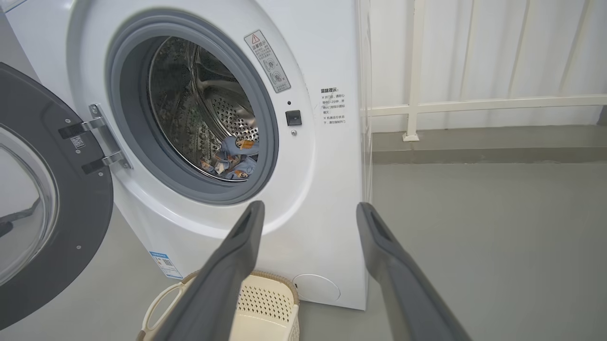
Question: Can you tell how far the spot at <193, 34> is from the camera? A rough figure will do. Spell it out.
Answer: thirty centimetres

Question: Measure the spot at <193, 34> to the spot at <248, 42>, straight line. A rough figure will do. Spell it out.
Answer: eight centimetres

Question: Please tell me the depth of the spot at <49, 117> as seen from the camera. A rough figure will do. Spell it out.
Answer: thirty-six centimetres

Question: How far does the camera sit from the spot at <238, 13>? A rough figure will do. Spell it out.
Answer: twenty-eight centimetres

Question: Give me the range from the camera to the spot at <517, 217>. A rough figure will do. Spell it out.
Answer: sixty-nine centimetres

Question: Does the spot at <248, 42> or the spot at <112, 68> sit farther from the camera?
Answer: the spot at <112, 68>

